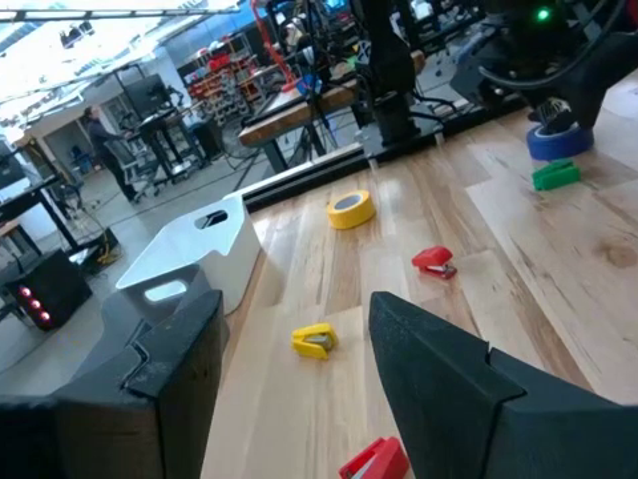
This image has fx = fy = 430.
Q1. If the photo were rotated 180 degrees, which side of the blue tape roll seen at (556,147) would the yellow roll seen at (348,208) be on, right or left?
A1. right

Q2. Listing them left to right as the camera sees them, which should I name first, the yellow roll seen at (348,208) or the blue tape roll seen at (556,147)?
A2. the yellow roll

